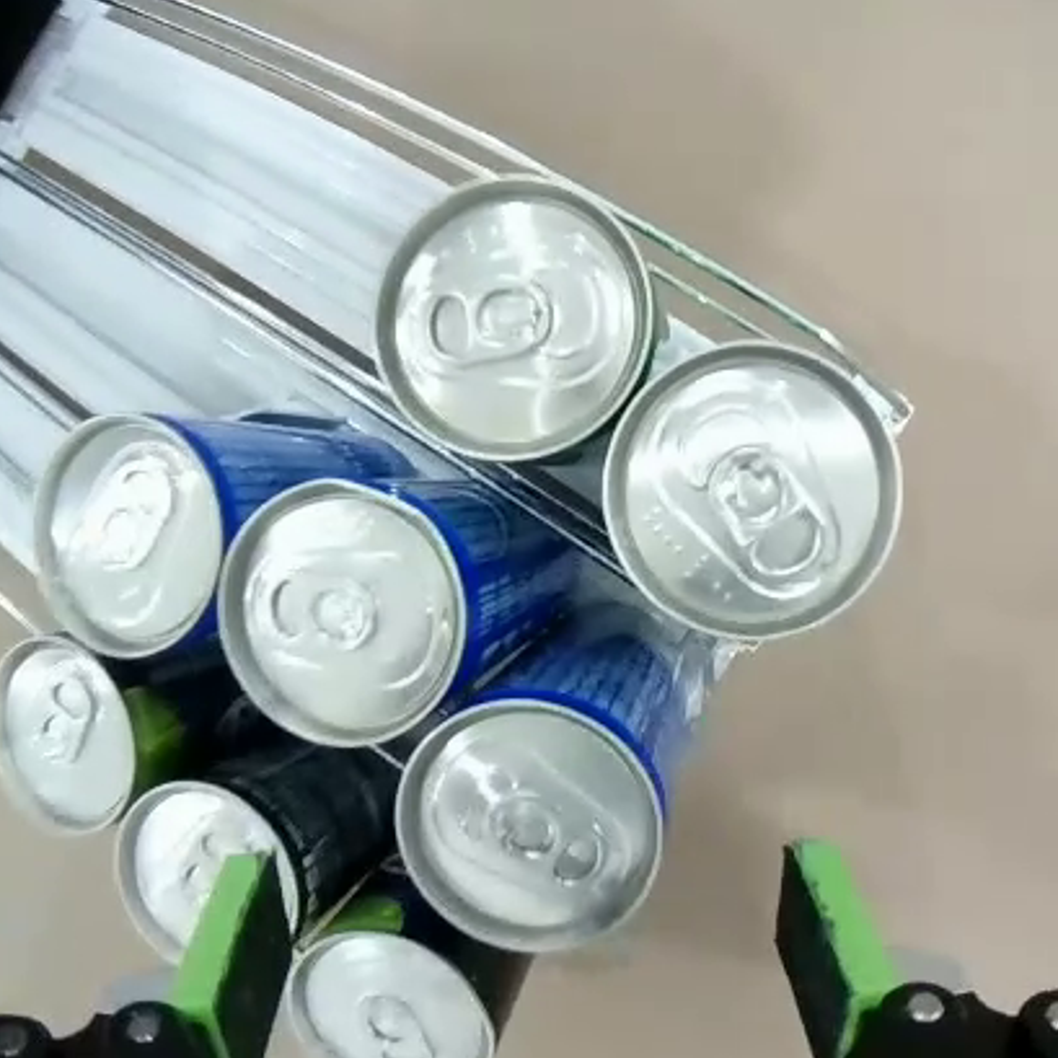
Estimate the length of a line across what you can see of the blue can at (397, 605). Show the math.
True size: about 5.1 cm
Edges: (304, 486), (465, 692)
Apparent size = sqrt((465 - 304)^2 + (692 - 486)^2) = 261 px
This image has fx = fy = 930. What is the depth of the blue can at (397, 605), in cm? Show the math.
Distance = focal length * true size / apparent size = 930 * 5.1 / 261 = 18.2 cm
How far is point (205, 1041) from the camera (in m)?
0.097
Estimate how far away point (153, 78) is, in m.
0.316
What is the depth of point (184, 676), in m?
0.232
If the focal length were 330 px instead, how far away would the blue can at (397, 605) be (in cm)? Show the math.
Distance = focal length * true size / apparent size = 330 * 5.1 / 261 = 6.4 cm
